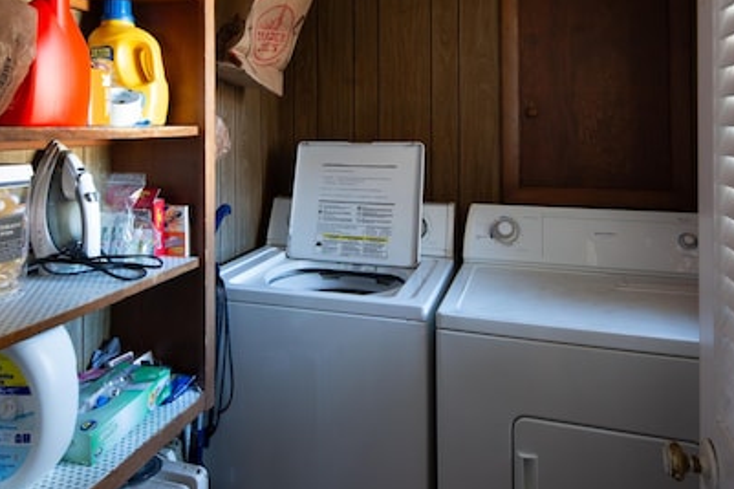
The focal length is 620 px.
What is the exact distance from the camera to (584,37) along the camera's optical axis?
7.06ft

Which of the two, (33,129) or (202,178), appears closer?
(33,129)

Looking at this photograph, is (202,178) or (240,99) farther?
(240,99)

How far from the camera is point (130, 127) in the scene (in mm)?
1227

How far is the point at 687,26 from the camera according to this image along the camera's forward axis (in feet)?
6.67

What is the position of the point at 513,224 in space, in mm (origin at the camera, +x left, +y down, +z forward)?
(-497, -71, 2126)

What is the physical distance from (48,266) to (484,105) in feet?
5.27

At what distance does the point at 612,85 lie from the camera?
2.14 meters

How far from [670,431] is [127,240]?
130cm

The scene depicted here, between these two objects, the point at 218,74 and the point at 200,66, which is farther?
the point at 218,74

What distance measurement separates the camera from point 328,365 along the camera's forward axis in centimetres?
170

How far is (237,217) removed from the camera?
226 cm

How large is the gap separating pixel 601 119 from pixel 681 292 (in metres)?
0.68

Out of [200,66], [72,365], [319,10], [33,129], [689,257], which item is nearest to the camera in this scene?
[33,129]

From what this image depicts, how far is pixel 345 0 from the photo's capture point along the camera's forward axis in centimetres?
240

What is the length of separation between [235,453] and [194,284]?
0.63 meters

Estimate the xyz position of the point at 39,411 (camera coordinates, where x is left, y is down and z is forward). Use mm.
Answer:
(591, 298, 1110)

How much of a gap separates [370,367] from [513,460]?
42 cm

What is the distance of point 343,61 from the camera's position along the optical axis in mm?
2434

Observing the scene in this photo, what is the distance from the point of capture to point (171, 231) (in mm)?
1435

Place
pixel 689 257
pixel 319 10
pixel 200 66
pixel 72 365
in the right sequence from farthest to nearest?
pixel 319 10 > pixel 689 257 > pixel 200 66 > pixel 72 365

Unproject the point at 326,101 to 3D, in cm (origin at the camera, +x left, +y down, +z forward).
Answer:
(17, -58, 248)

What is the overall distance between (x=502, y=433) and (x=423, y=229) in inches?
34.5
